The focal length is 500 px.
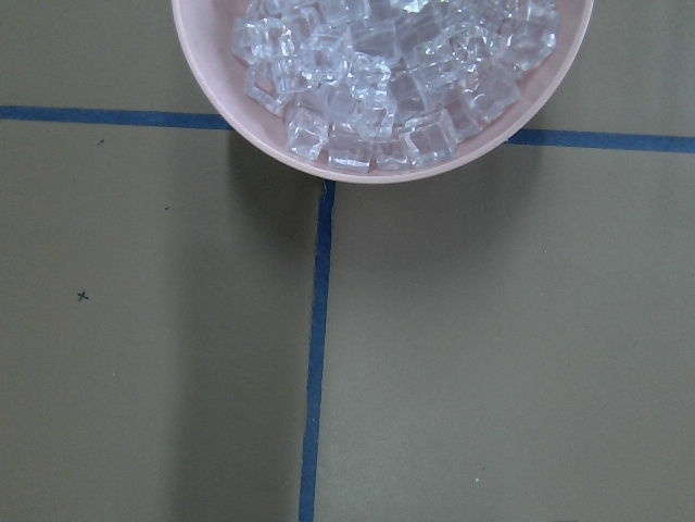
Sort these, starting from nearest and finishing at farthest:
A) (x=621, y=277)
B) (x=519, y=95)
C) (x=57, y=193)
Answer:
1. (x=519, y=95)
2. (x=621, y=277)
3. (x=57, y=193)

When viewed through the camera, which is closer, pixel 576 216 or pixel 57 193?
pixel 576 216

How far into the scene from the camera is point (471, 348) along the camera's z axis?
336 mm

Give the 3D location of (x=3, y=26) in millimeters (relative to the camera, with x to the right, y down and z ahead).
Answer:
(-244, -165, 353)

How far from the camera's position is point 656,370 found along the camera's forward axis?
0.329 meters

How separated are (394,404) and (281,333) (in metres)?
0.090

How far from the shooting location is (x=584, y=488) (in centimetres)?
33.3

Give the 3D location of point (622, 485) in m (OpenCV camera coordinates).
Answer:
(0.181, 0.150, 0.331)

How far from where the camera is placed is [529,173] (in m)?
0.331

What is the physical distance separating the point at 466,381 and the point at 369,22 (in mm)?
229

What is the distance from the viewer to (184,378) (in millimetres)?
348

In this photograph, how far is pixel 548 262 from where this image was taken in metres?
0.331

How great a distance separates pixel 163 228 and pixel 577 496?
33.3 centimetres

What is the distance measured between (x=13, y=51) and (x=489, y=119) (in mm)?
331

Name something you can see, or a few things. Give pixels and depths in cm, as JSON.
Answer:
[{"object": "pink ice bowl", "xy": [380, 88], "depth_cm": 27.6}]

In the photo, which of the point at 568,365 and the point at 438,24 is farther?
the point at 568,365

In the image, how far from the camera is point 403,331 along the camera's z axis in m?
0.338

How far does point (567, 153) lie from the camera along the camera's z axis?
1.081ft
